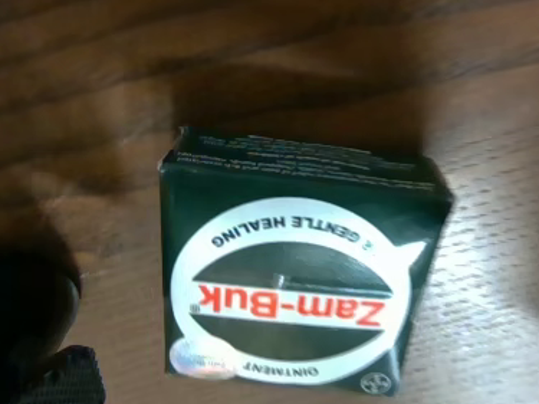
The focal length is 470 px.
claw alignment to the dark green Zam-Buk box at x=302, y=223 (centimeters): 0.1 left, then 2.5 up
